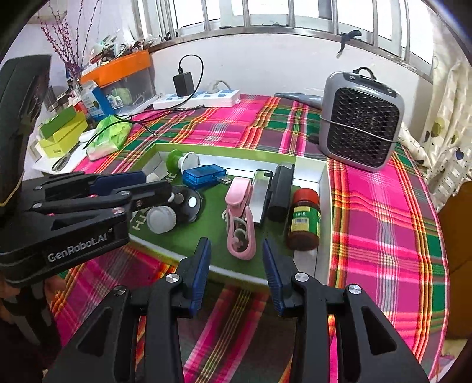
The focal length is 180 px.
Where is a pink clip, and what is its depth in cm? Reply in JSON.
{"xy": [238, 193], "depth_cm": 17.7}
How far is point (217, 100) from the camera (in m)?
0.390
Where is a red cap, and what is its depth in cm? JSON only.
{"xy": [302, 194], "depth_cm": 16.4}
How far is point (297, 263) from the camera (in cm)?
14.8
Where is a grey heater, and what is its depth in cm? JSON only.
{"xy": [361, 112], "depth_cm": 16.3}
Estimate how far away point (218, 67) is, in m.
0.498
